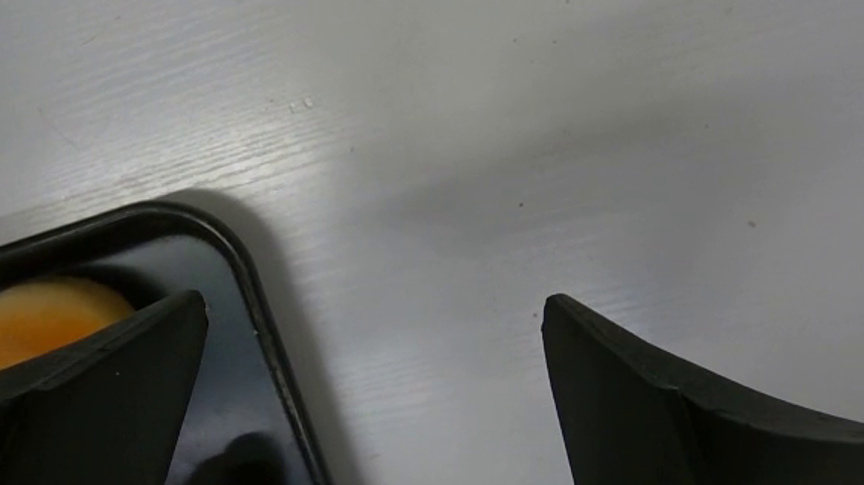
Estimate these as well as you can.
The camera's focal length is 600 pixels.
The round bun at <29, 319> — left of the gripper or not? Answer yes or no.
yes
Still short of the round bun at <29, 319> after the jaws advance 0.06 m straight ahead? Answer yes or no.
no
